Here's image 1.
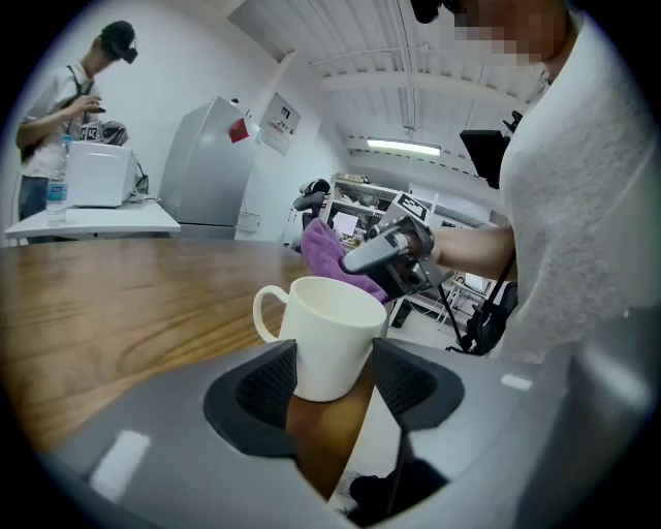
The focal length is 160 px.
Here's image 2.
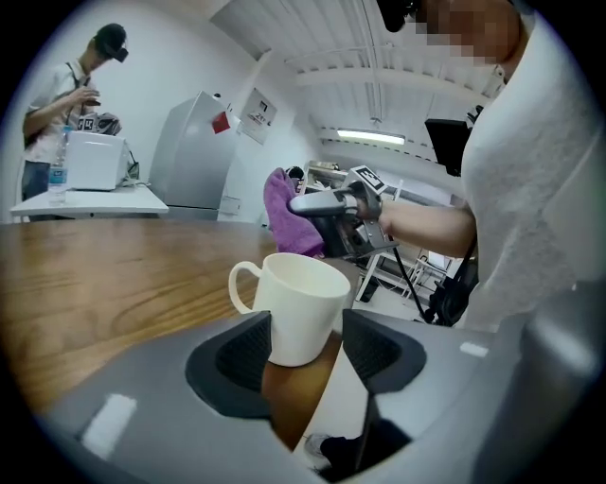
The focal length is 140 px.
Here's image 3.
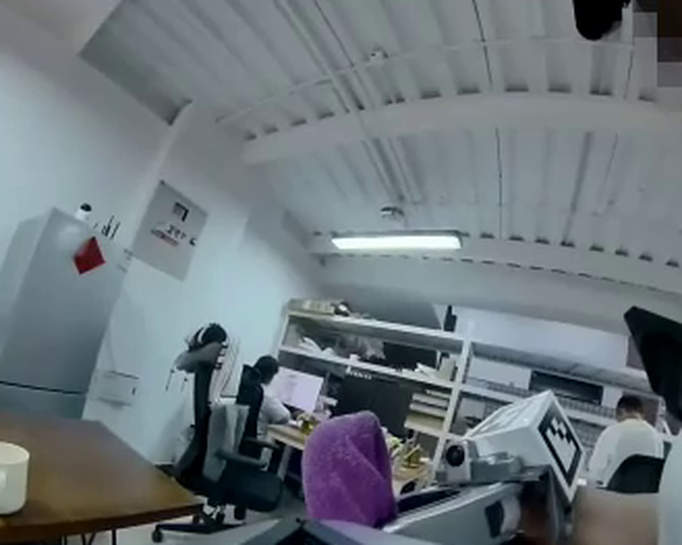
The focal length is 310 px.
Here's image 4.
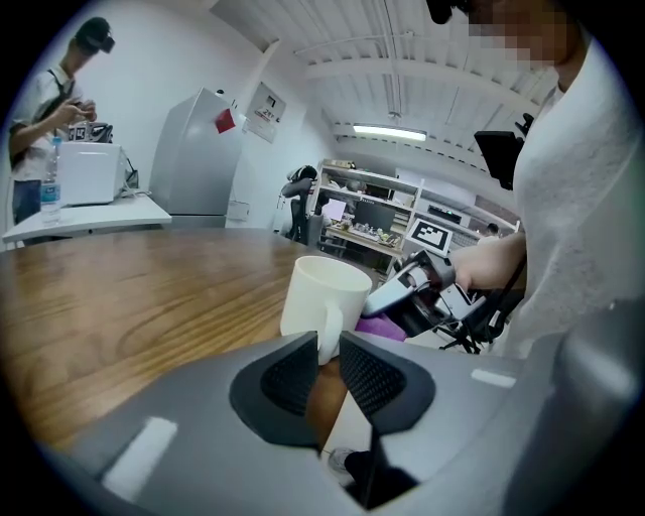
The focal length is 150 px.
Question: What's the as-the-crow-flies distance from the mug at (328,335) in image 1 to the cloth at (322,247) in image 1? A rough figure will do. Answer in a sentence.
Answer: Measured in 3D, the distance from the mug at (328,335) in image 1 to the cloth at (322,247) in image 1 is 4 inches.

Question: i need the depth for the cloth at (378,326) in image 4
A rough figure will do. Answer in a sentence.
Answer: Along the camera's viewing axis, the cloth at (378,326) in image 4 is 7 inches out.

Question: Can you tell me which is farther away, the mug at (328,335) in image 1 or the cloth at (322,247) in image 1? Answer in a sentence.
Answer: Of the mug at (328,335) in image 1 and the cloth at (322,247) in image 1, the more distant from the viewpoint is the cloth.

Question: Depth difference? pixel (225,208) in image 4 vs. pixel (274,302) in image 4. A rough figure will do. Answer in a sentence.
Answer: Pixel (225,208) in image 4 sits deeper in the scene than pixel (274,302) in image 4, by 38 inches.

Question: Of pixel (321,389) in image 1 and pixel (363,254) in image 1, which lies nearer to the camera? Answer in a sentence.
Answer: Between pixel (321,389) in image 1 and pixel (363,254) in image 1, the one closer to the camera is pixel (321,389) in image 1.

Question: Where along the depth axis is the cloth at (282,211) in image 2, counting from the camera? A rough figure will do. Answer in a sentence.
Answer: Along the camera's viewing axis, the cloth at (282,211) in image 2 is 7 inches out.

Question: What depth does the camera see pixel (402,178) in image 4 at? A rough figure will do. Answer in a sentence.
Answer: From where the picture was taken, pixel (402,178) in image 4 is about 127 inches away.

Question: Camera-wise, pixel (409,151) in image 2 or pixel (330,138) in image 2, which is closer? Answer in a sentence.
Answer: Depth-wise, of pixel (409,151) in image 2 and pixel (330,138) in image 2, the nearer is pixel (409,151) in image 2.

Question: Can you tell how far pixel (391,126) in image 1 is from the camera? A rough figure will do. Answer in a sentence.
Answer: The distance between the camera and pixel (391,126) in image 1 comes out to 89 inches.

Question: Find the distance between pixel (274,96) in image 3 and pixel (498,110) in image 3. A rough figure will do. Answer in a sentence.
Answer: Going straight from pixel (274,96) in image 3 to pixel (498,110) in image 3 covers 62 inches.

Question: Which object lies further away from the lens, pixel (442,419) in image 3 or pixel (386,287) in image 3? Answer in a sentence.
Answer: Given pixel (442,419) in image 3 and pixel (386,287) in image 3, the farther one from the lens is pixel (386,287) in image 3.

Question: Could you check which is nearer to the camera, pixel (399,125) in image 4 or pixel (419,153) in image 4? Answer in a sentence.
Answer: In the comparison between pixel (399,125) in image 4 and pixel (419,153) in image 4, the closer to the camera is pixel (399,125) in image 4.

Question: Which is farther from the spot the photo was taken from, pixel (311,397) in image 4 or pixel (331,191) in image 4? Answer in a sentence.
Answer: Of the two, pixel (311,397) in image 4 and pixel (331,191) in image 4, the farther is pixel (331,191) in image 4.

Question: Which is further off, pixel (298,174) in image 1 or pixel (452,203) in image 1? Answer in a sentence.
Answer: Out of pixel (298,174) in image 1 and pixel (452,203) in image 1, the one further from the camera is pixel (452,203) in image 1.

